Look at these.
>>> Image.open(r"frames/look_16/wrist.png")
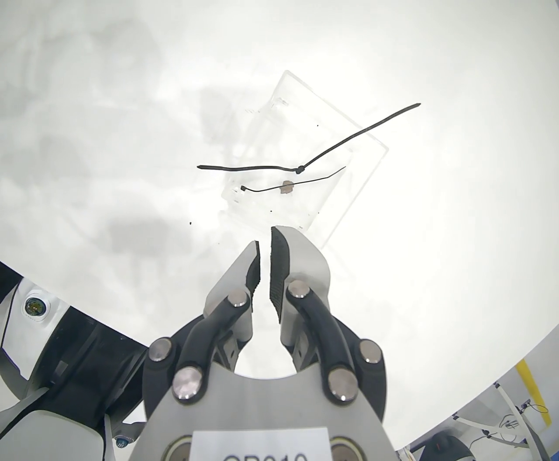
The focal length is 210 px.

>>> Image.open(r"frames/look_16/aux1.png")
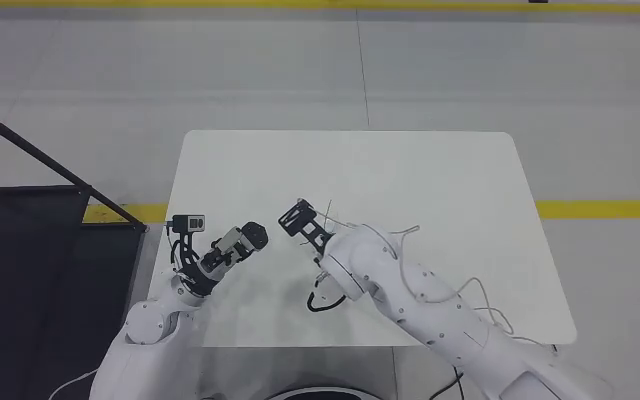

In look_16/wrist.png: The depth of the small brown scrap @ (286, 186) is 199 millimetres.
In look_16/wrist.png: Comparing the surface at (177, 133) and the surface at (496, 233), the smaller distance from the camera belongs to the surface at (177, 133).
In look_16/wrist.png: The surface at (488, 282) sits 272 millimetres from the camera.
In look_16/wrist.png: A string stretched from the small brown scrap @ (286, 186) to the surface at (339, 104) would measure 88 millimetres.
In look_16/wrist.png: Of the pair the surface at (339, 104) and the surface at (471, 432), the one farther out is the surface at (471, 432).
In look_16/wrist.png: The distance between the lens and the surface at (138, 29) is 142 millimetres.
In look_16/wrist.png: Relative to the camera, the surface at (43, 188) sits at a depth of 168 millimetres.
